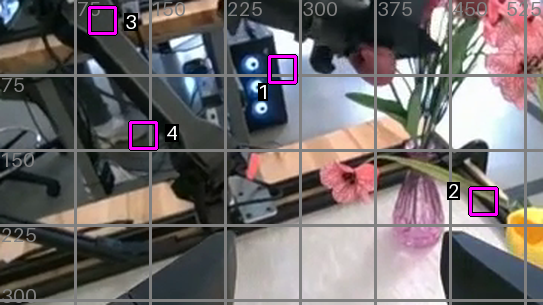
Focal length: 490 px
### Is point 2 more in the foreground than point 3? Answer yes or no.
No

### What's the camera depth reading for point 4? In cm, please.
244.8 cm

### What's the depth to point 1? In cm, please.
306.6 cm

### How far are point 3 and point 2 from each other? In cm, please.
57.1 cm

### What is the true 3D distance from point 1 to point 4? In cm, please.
103.3 cm

